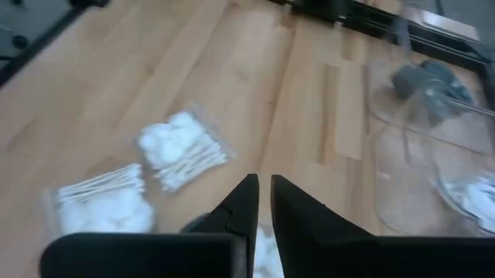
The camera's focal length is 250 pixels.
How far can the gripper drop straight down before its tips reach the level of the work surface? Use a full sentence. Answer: To bring its tips level with the work surface, the hand must descend 180 mm.
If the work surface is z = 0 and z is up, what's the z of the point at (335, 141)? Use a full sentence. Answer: Measured up from the work surface, the point at (335, 141) is at 0 mm.
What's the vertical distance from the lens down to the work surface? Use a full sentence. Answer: The lens's height over the work surface is 280 mm.
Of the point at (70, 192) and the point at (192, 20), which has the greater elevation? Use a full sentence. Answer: The one that's higher is the point at (70, 192).
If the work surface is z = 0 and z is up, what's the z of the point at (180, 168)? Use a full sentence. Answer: Measured up from the work surface, the point at (180, 168) is at 17 mm.
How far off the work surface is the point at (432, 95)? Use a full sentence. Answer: The point at (432, 95) is 36 mm above the work surface.
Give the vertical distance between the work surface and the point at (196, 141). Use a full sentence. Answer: Relative to the work surface, the height of the point at (196, 141) is 17 mm.
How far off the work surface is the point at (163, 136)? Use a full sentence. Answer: Measured up from the work surface, the point at (163, 136) is at 24 mm.
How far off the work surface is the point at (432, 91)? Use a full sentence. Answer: Relative to the work surface, the height of the point at (432, 91) is 37 mm.
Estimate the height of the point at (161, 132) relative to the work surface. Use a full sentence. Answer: Relative to the work surface, the height of the point at (161, 132) is 24 mm.
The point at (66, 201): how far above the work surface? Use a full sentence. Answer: Relative to the work surface, the height of the point at (66, 201) is 22 mm.
